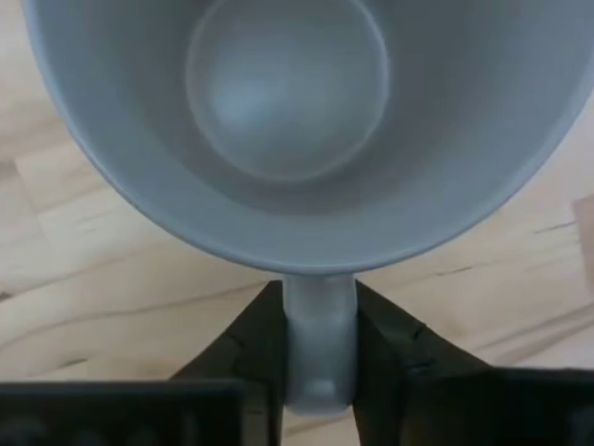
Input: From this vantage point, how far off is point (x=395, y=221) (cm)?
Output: 8.8
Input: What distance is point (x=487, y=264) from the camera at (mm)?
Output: 181
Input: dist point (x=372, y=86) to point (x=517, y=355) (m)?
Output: 0.139
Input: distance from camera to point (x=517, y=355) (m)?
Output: 0.188
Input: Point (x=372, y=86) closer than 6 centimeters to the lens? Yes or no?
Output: no
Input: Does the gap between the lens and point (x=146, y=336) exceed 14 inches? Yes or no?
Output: no
